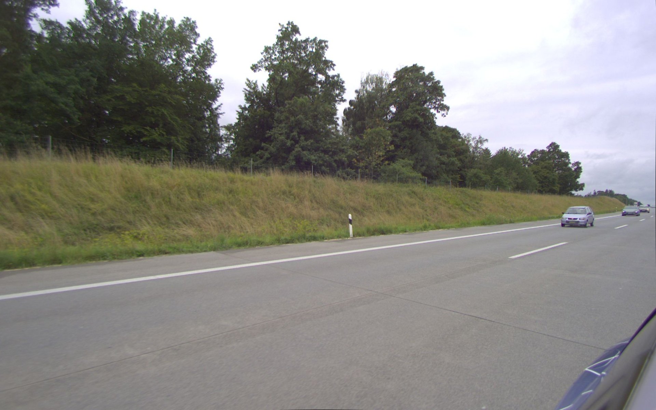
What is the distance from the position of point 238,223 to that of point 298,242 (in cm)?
446

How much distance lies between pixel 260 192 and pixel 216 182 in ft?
8.06

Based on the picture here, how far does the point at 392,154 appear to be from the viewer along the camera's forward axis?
47699 millimetres

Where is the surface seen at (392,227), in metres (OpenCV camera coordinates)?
(3.78, 1.38, 18.74)

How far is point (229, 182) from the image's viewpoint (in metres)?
19.2

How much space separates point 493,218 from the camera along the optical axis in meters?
27.4

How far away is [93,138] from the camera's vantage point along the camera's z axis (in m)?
41.8

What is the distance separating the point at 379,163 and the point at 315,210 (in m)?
28.9

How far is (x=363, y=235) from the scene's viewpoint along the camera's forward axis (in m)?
16.4

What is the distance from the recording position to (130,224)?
13.4 meters

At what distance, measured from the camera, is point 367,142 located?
124 feet

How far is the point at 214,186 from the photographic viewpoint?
1857 centimetres

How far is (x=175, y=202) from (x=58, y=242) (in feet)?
17.1

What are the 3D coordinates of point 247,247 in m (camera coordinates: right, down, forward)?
(-2.55, 1.50, 11.44)

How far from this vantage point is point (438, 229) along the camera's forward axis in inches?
787

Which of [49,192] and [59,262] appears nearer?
[59,262]

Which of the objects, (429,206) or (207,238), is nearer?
(207,238)

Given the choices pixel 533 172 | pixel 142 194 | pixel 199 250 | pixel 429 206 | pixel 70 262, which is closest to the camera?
pixel 70 262

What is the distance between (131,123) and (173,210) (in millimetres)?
26565

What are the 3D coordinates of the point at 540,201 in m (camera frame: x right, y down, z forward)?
(35.05, -0.03, 54.94)

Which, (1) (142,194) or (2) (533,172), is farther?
(2) (533,172)

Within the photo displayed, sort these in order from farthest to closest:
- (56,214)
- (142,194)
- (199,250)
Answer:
(142,194), (56,214), (199,250)

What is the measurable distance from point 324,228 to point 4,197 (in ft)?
44.3
